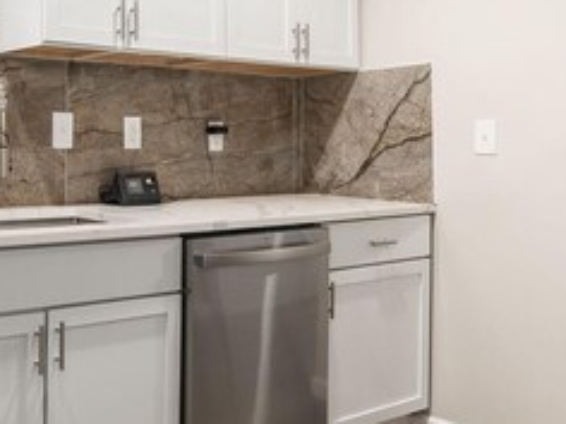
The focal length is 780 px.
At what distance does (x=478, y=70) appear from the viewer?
3092mm

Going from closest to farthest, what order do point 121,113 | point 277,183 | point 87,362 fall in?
point 87,362 → point 121,113 → point 277,183

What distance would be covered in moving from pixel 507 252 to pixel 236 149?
1.12 m

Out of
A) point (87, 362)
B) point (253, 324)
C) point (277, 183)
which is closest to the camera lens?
point (87, 362)

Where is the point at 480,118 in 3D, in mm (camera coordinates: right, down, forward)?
(697, -354, 3101)

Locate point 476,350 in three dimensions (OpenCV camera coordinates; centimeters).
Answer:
(68, 51, 320)

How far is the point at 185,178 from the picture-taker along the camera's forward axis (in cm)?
321

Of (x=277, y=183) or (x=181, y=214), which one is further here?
(x=277, y=183)

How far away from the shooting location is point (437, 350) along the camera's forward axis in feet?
10.9

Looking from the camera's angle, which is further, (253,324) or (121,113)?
(121,113)

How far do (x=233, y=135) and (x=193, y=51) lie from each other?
2.27 feet

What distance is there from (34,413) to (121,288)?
0.41m

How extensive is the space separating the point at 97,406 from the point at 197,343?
1.18 feet

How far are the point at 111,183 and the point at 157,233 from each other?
759 mm

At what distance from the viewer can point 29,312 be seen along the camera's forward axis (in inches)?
77.2

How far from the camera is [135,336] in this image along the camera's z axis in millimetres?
2228

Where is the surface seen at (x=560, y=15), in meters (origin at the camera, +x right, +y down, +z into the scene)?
(0.90, -0.67, 2.87)

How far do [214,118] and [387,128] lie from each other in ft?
2.31

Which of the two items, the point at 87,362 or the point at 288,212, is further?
the point at 288,212

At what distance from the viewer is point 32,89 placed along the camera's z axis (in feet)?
8.73

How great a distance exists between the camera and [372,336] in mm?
3052

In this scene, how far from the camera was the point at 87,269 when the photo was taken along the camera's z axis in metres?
2.08

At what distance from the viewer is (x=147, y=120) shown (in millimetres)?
3056
